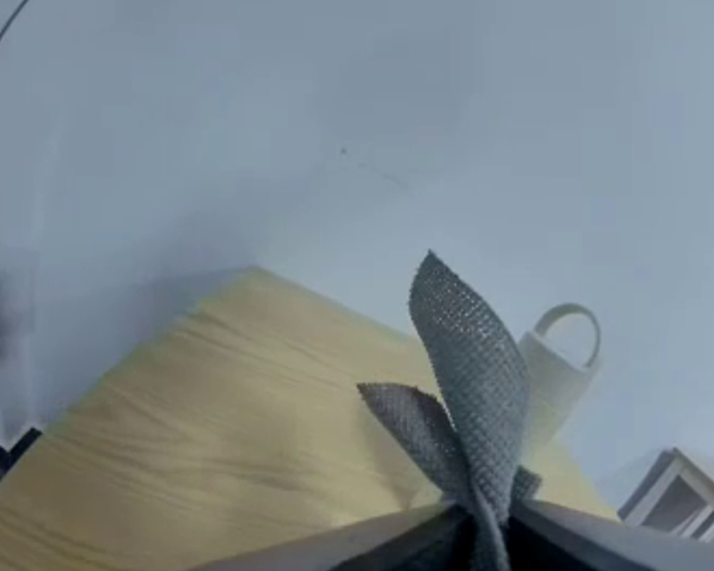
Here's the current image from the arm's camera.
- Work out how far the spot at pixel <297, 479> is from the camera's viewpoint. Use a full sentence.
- Seen from the camera, the spot at pixel <297, 479> lies at a depth of 23.0 cm.
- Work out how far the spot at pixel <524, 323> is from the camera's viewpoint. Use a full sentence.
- Seen from the camera, the spot at pixel <524, 323> lies at a depth of 61.3 cm.
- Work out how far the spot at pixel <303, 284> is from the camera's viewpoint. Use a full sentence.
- Seen from the camera, the spot at pixel <303, 284> lies at a depth of 62.2 cm.
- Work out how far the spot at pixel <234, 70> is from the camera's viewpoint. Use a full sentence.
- Seen from the camera, the spot at pixel <234, 70> lies at a depth of 53.8 cm.
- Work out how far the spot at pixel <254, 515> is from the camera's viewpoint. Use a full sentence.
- Seen from the camera, the spot at pixel <254, 515> lies at a depth of 18.9 cm.
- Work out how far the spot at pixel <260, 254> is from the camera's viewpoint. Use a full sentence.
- Seen from the camera, the spot at pixel <260, 254> lies at a depth of 61.3 cm.
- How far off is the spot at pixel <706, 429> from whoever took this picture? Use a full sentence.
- Looking through the camera, the spot at pixel <706, 429> is about 66.4 cm away.
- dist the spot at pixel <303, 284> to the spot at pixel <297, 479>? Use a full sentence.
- distance from the spot at pixel <303, 284> to the spot at pixel <297, 479> is roughly 42.0 cm
